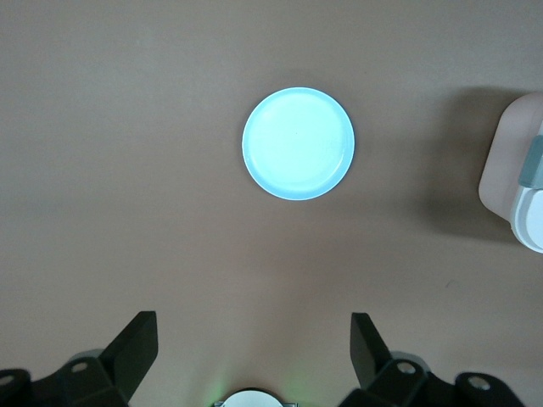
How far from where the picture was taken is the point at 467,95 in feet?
1.728

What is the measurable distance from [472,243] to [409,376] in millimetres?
594

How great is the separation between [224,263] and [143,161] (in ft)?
0.776

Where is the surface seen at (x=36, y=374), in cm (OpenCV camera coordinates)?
(-52.8, 37.1, 72.4)

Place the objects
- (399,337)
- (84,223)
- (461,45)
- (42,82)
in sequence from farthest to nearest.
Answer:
(399,337) → (84,223) → (42,82) → (461,45)

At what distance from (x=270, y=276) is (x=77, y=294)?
1.293 feet

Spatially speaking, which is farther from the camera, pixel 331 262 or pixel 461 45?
pixel 331 262

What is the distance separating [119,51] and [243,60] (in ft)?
0.660

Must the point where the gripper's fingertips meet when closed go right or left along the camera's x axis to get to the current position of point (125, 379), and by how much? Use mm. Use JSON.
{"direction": "left", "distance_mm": 45}

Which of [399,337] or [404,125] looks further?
[399,337]

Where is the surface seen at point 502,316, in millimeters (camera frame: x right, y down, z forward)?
(450, 216, 641)

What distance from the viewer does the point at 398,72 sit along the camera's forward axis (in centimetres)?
52.1

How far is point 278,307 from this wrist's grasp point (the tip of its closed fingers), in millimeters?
507

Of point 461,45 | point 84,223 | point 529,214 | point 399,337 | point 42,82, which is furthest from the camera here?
point 399,337

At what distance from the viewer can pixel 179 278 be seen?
64.2cm

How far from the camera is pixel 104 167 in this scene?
0.583 m

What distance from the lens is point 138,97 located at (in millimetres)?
546

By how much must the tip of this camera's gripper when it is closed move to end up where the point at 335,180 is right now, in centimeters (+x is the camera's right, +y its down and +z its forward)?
(11.5, -10.8, 39.7)

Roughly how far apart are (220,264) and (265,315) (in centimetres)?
14.0

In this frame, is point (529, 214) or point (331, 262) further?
point (331, 262)

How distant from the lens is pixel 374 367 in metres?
0.115

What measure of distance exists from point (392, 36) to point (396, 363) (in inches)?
20.79

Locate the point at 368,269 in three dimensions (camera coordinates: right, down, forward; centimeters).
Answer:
(17.9, 11.8, 62.2)

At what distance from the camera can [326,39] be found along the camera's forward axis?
51.1 centimetres

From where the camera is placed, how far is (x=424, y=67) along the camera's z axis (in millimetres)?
518

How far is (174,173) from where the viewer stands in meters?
0.581

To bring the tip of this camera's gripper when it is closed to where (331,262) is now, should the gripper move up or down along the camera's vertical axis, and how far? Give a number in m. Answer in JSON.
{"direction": "down", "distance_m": 0.042}
